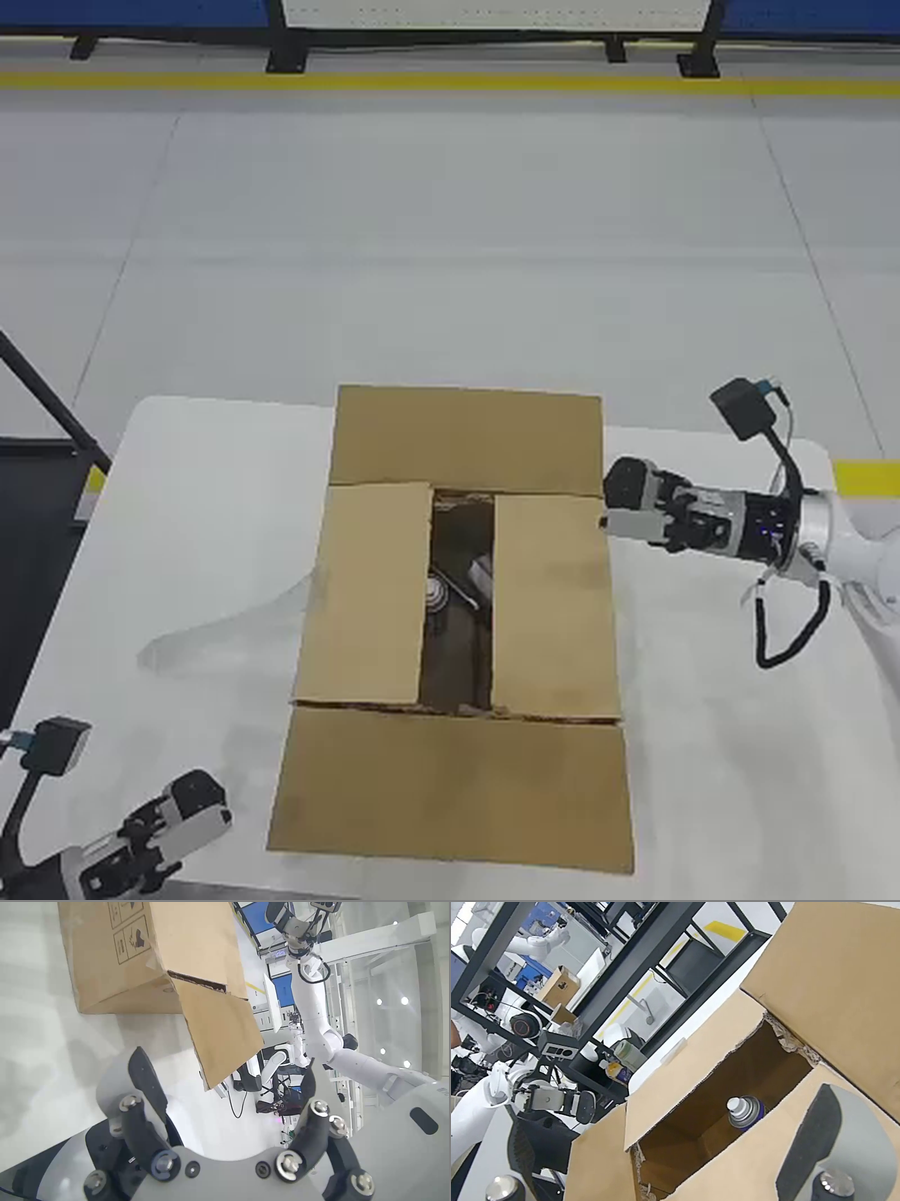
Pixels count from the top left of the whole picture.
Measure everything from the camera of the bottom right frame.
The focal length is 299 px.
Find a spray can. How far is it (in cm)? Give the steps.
Pixel: (744, 1110)
Endpoints: (728, 1116), (764, 1108)
Span in pixels = sqrt((764 - 728)**2 + (1116 - 1108)**2) = 37 px
Physical span ~ 4.0 cm
Depth = focal length * physical span / span in pixels = 299 * 4.0 / 37 = 32.3 cm
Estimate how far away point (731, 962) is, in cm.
115.8
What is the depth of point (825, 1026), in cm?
24.3
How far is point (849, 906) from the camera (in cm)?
25.9
